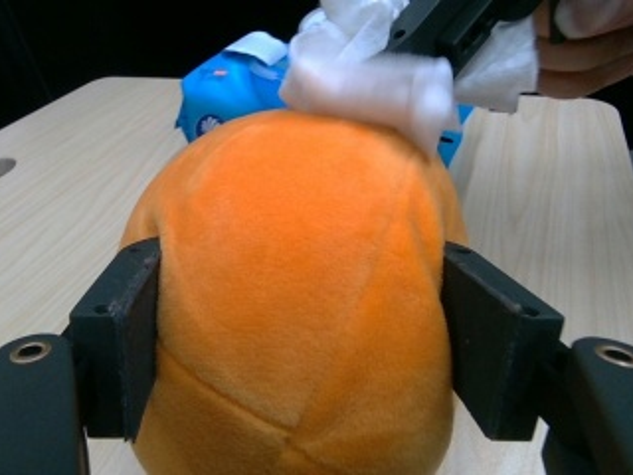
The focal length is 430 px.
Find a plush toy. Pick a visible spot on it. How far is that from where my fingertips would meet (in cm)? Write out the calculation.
Where the fingertips would meet: pixel (291, 266), depth: about 11.4 cm
Plush toy: pixel (299, 206), depth: about 7.8 cm
Ahead = object depth - fingertip depth = 7.8 - 11.4 = -3.6 cm
Right of the fingertips: about -0.2 cm
Down from the fingertips: about -1.3 cm
Distance = sqrt(ahead^2 + right^2 + down^2) = sqrt((-3.6)^2 + (-0.2)^2 + (-1.3)^2) = 3.8 cm
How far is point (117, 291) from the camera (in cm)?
7.0
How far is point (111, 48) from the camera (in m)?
1.271
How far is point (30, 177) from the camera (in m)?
0.392
